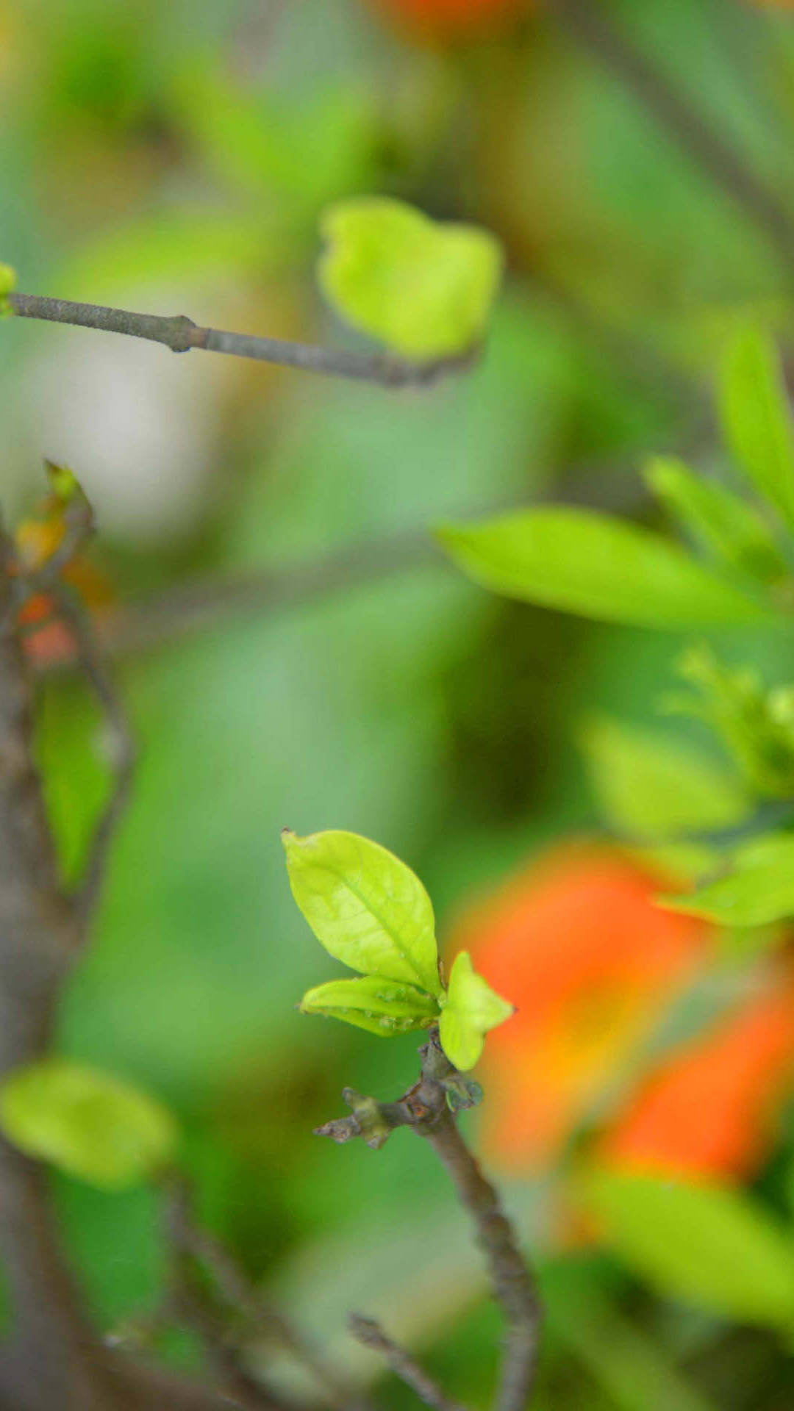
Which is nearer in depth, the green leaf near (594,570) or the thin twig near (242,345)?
thin twig
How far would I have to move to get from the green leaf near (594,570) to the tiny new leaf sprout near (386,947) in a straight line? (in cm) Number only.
7.5
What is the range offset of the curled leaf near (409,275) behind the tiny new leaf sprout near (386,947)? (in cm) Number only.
7.1
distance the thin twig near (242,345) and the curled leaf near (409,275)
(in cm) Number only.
6.6
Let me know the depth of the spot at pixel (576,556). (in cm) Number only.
25.4
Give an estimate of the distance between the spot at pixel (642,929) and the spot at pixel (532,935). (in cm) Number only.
2.2
